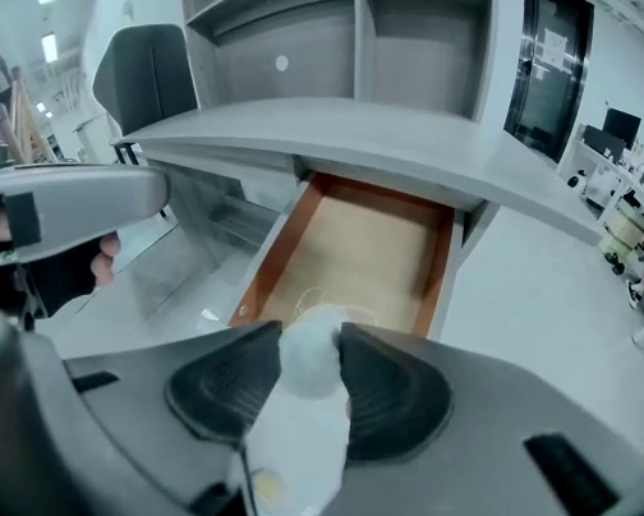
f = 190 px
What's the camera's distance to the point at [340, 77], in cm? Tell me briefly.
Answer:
In camera coordinates, the point at [340, 77] has a depth of 39.0 cm.
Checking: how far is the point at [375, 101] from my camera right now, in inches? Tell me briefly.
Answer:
Measured from the camera, the point at [375, 101] is 13.9 in away.
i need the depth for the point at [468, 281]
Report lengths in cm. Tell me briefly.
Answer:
The point at [468, 281] sits 40.7 cm from the camera.
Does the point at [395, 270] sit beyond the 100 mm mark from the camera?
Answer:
Yes
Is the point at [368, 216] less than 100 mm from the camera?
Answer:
No
